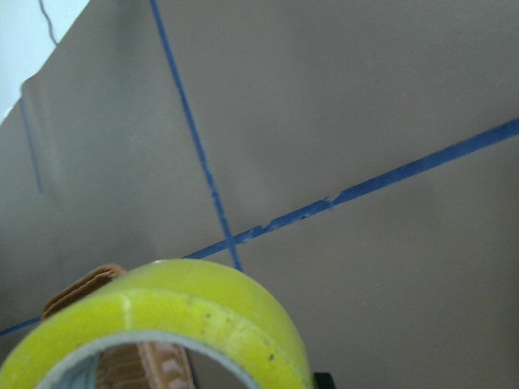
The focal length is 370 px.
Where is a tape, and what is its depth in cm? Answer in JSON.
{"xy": [200, 305], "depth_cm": 10.5}
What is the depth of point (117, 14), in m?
0.51
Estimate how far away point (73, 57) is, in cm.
58.5
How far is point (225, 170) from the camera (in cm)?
40.0
